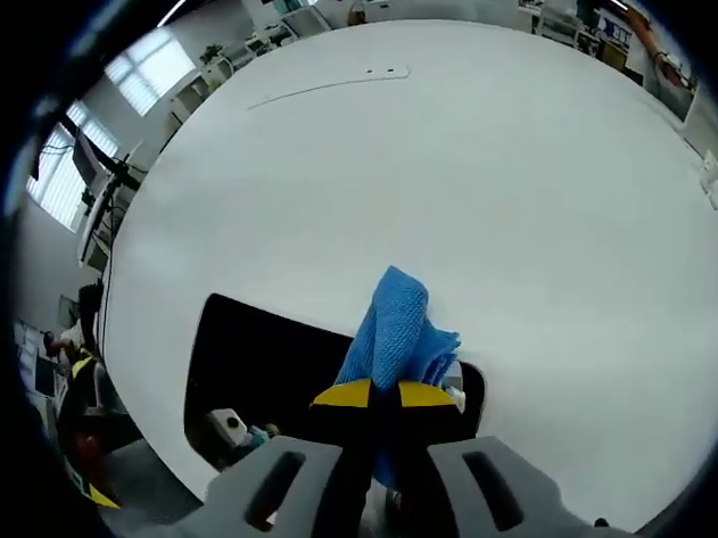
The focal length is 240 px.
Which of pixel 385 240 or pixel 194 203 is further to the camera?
pixel 194 203

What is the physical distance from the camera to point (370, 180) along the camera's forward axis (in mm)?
194

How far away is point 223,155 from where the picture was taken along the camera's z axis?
0.975ft

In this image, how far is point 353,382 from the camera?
0.100 m

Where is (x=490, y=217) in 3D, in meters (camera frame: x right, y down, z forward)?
(0.096, -0.038, 0.154)

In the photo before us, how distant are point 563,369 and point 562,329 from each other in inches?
1.06

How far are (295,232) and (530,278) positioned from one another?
0.182 metres

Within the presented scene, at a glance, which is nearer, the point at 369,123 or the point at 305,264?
the point at 305,264

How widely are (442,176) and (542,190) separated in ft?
0.298

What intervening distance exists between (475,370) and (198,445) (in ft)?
0.778

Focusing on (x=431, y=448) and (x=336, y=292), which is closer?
(x=431, y=448)

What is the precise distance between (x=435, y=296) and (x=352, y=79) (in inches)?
14.34

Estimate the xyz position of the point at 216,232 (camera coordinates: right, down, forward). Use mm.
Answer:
(-154, -40, 225)

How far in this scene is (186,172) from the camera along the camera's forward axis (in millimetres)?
327

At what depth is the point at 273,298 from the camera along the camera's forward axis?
172 mm

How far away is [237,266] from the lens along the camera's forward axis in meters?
0.196

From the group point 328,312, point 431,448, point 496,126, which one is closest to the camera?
point 431,448

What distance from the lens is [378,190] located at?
0.188 metres

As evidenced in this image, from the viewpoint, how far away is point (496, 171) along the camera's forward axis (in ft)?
0.552

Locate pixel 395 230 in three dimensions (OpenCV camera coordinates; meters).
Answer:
(0.026, -0.028, 0.169)

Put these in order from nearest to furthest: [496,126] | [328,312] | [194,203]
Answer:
[328,312] < [496,126] < [194,203]

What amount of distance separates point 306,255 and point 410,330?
0.107 meters

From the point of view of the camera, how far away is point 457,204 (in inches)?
6.51
